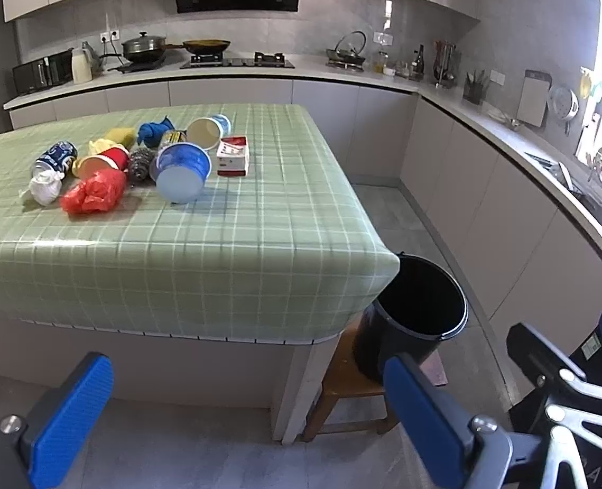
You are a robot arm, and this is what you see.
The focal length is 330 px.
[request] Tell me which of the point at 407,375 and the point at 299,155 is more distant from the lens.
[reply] The point at 299,155, I'd say.
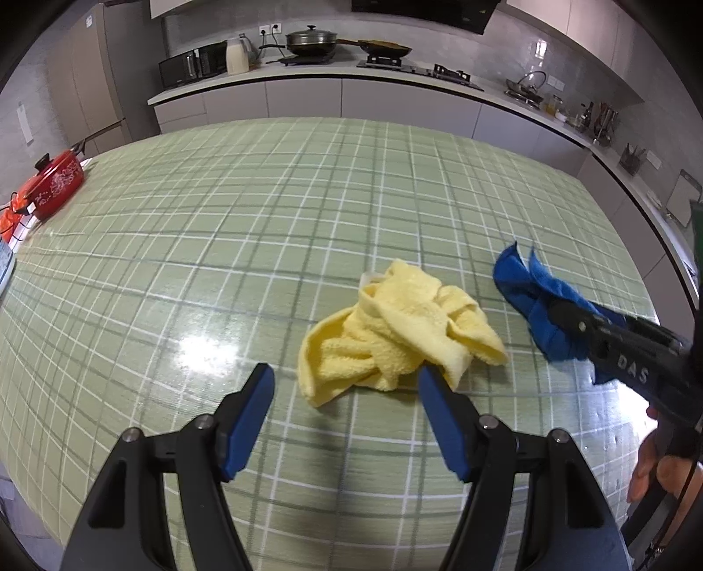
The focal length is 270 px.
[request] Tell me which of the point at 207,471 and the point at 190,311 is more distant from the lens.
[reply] The point at 190,311, I'd say.
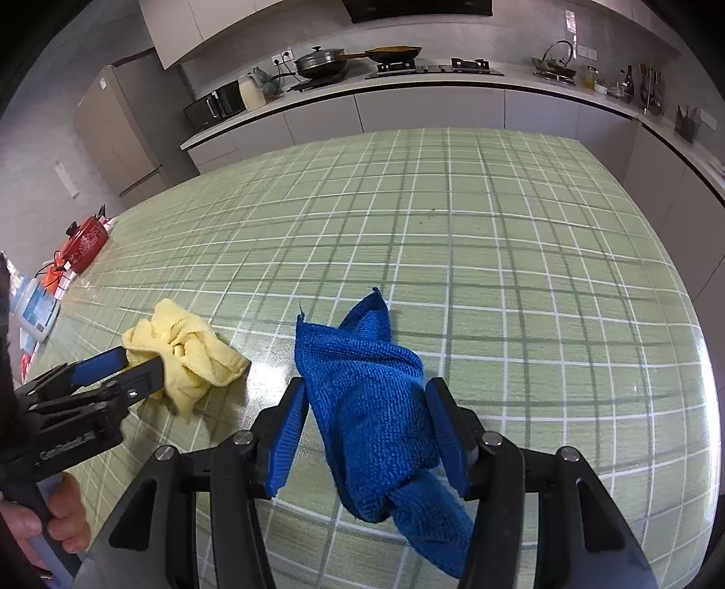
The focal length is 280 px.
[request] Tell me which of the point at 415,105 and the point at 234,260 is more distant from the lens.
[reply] The point at 415,105, I'd say.
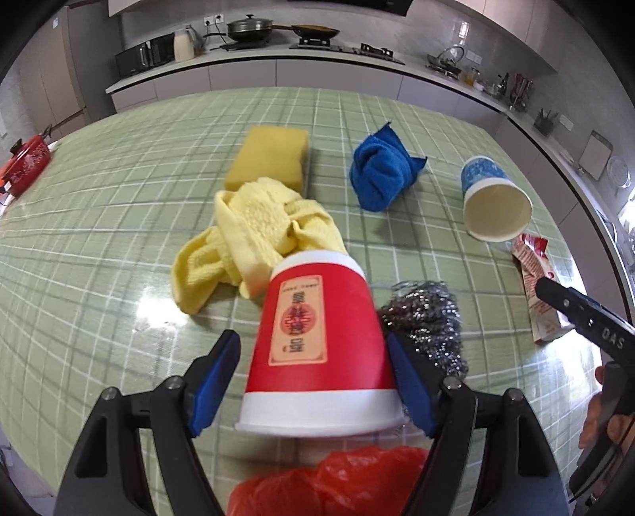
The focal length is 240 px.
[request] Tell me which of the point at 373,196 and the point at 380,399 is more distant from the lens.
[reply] The point at 373,196, I'd say.
